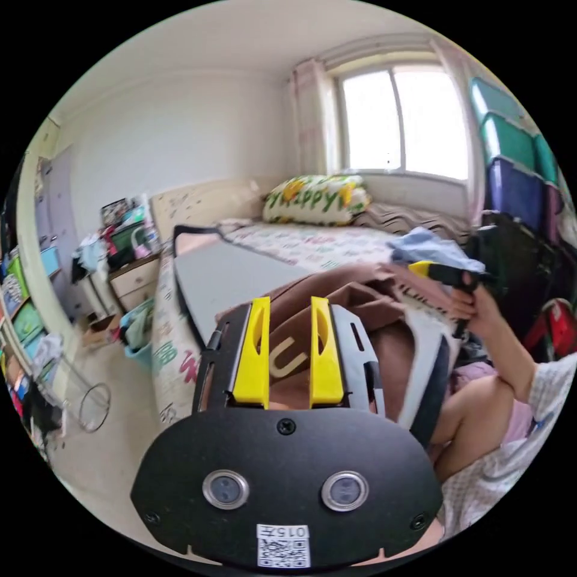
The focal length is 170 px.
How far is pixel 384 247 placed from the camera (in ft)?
3.183

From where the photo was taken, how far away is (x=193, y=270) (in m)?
0.904

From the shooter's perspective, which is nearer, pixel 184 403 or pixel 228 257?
pixel 184 403

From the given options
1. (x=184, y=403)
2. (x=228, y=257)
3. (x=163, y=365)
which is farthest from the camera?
(x=228, y=257)

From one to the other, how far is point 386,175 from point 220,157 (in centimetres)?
214.0

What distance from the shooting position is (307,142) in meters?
1.797

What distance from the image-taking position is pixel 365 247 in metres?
0.978

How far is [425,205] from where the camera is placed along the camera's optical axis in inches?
48.91

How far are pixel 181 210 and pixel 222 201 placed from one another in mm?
561

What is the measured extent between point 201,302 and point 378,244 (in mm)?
1093

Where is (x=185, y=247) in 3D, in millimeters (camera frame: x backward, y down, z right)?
(-1361, -439, -983)

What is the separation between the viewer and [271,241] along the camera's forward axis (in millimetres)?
1255

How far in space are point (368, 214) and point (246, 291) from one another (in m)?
1.490

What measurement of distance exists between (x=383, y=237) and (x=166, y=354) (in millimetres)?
1509

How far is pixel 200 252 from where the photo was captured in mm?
1249

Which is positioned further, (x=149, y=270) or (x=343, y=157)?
(x=343, y=157)

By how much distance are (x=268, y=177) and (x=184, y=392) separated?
112.51 inches

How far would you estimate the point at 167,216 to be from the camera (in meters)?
1.646

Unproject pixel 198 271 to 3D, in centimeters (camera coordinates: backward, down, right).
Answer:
(-87.7, -12.9, -52.7)

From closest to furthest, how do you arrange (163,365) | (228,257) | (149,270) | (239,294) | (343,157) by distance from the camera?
(163,365) < (239,294) < (228,257) < (149,270) < (343,157)

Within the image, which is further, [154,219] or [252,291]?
[154,219]

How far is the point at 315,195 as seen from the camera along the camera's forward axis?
1521mm

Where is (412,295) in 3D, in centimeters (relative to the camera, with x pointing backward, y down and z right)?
(-52.1, 0.3, 44.1)
